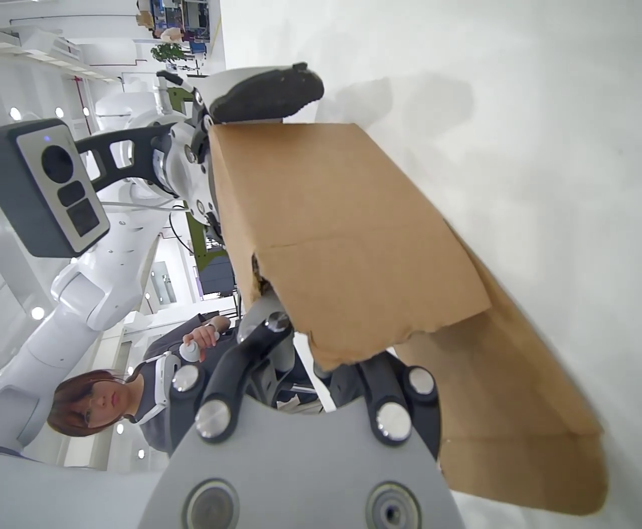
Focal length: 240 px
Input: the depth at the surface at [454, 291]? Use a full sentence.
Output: The surface at [454, 291] lies at roughly 8.2 centimeters from the camera.
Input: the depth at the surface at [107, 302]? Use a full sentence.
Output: The surface at [107, 302] lies at roughly 32.6 centimeters from the camera.
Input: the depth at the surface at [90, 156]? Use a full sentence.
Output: The surface at [90, 156] lies at roughly 15.2 centimeters from the camera.
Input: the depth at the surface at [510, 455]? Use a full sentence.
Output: The surface at [510, 455] lies at roughly 8.3 centimeters from the camera.
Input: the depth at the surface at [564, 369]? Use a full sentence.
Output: The surface at [564, 369] lies at roughly 6.5 centimeters from the camera.
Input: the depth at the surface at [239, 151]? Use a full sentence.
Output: The surface at [239, 151] lies at roughly 10.2 centimeters from the camera.
